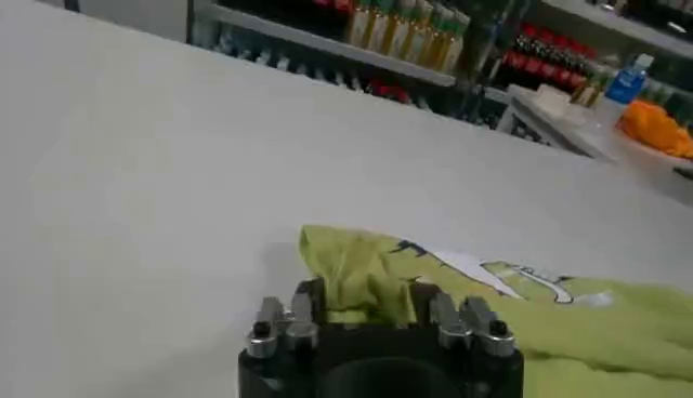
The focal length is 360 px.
<question>The T-shirt at (585,326) is how far from the camera? Roughly is fine.</question>
<answer>25 cm</answer>
<question>Need depth of the spot at (18,62) from the camera. Roughly is fine.</question>
<answer>36 cm</answer>
<question>How much distance separates the camera from the spot at (459,25)? Roughly is fine.</question>
<answer>123 cm</answer>
<question>Compute the depth difference, the spot at (571,21) minus the spot at (609,255). Roughly is fine.</question>
<answer>110 cm</answer>
<question>The spot at (507,22) — depth? Roughly is fine.</question>
<answer>113 cm</answer>
<question>ok so the spot at (364,253) and the spot at (303,23), which one is further away from the camera in this shot</question>
<answer>the spot at (303,23)</answer>
<question>From the spot at (571,21), how far is the T-shirt at (585,326)? Roughly is fine.</question>
<answer>171 cm</answer>
